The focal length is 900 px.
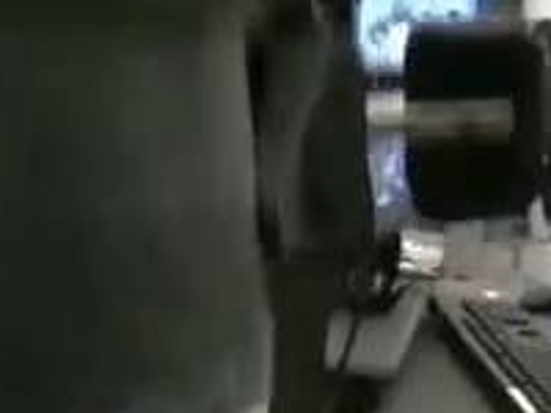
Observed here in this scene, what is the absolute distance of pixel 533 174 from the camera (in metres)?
0.27

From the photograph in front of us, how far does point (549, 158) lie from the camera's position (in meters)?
0.27

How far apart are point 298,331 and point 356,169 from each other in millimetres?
428

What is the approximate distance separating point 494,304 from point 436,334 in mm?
125

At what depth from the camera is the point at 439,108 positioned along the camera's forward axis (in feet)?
0.86

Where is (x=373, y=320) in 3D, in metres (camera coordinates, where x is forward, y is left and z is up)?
(1.161, -0.130, -0.150)

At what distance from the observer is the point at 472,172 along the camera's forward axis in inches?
10.66

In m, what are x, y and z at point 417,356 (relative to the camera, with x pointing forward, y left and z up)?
(1.234, -0.200, -0.211)

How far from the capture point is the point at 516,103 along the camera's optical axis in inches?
10.45

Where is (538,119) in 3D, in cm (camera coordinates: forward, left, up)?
(26.4, -7.9, 2.6)

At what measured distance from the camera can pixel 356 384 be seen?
1060mm

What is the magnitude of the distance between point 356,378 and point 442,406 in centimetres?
13.1

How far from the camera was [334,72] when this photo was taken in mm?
234

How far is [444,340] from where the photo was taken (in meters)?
1.29

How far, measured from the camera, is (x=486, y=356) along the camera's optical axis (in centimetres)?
117.3
